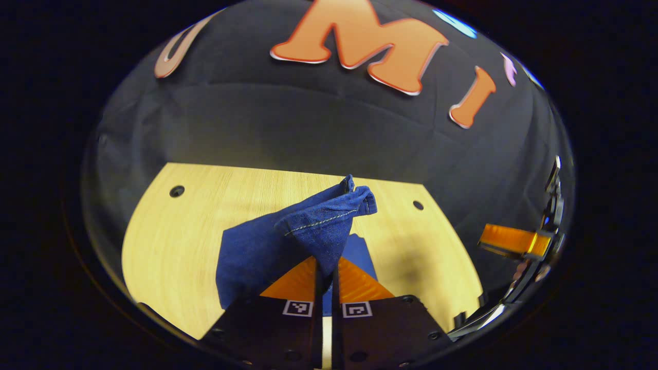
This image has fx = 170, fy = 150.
Q1. Roughly how far is the dark blue denim jeans located at <308, 231> from the spot at pixel <453, 251> in the actual scene?
A1. 66.1 centimetres or so.

Q2. the depth at the dark blue denim jeans located at <308, 231>?
A2. It's about 13.1 centimetres away.

Q3. For the log: distance between the spot at pixel <231, 165> and the spot at pixel <307, 130>?
A3. Roughly 31.5 centimetres in a straight line.

